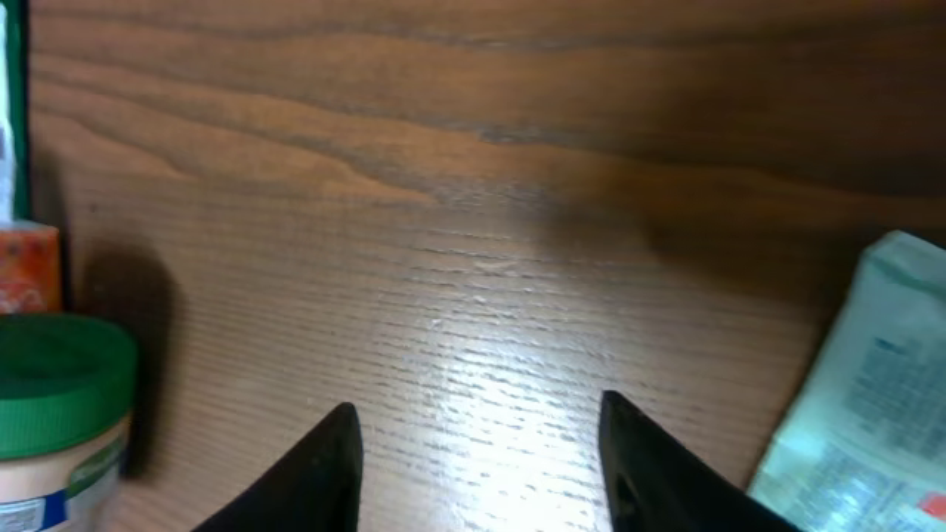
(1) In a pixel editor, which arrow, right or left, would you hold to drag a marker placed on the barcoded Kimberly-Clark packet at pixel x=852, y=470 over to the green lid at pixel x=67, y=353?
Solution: left
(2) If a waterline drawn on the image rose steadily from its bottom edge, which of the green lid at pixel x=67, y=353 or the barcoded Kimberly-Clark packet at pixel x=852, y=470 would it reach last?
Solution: the green lid
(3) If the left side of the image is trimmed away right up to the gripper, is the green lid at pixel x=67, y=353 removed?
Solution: yes
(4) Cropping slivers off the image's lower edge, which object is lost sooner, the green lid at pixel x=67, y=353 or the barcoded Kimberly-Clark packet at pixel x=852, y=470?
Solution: the barcoded Kimberly-Clark packet
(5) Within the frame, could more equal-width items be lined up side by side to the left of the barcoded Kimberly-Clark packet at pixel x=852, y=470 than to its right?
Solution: yes
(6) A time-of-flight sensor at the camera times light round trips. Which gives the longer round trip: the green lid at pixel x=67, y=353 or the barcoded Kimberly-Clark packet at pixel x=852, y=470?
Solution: the green lid
